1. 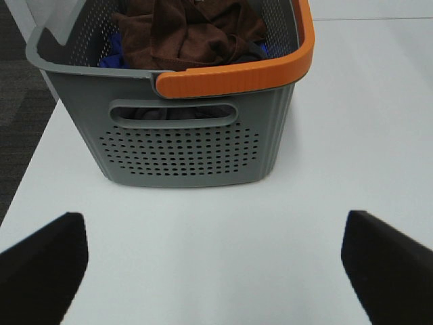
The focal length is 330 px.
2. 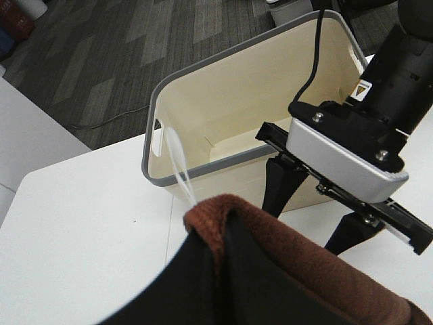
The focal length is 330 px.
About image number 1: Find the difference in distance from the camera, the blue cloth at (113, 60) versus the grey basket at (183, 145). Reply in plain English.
The front-to-back separation from the grey basket at (183, 145) back to the blue cloth at (113, 60) is 10.1 cm.
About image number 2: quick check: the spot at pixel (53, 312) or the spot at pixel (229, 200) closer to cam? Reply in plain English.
Between the spot at pixel (53, 312) and the spot at pixel (229, 200), the one that comes first in depth is the spot at pixel (229, 200).
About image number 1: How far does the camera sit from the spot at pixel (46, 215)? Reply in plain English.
The estimated depth of the spot at pixel (46, 215) from the camera is 40.9 cm.
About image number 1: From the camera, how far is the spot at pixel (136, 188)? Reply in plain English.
As far as I can tell, the spot at pixel (136, 188) is 43.0 cm from the camera.
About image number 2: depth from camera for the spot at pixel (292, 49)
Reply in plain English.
The spot at pixel (292, 49) is at a depth of 61.5 cm.
